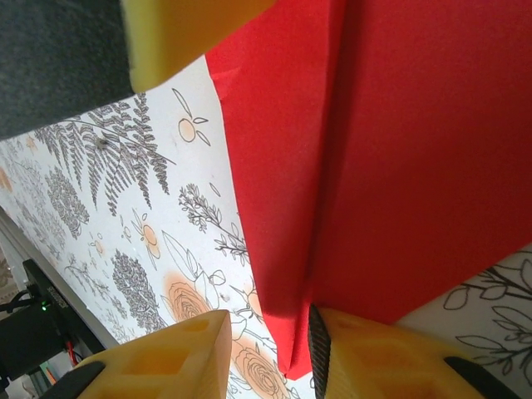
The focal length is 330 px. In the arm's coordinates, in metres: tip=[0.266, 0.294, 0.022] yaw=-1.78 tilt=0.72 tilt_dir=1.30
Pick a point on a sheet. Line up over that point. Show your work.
Sheet: pixel (399, 150)
Going straight down, the gripper lands at: (287, 310)
Offset right in the picture ≈ 0.026 m
Offset up in the picture ≈ 0.054 m
Picture right, in the arm's axes = (cos(yaw), sin(yaw)) = (cos(-1.78), sin(-1.78)) = (-0.208, -0.978)
Picture up, in the arm's axes = (-sin(yaw), cos(yaw)) = (0.978, -0.208)
Move = offset right · picture right + offset up · picture up = 0.026 · (-0.208, -0.978) + 0.054 · (0.978, -0.208) = (0.047, -0.037) m
Target = tip + move = (0.266, 0.294) + (0.047, -0.037) = (0.313, 0.257) m
Length of the move = √(0.047² + (-0.037)²) = 0.060 m
Lined up before the move (within 0.02 m)? 0.060 ≥ 0.02, so no
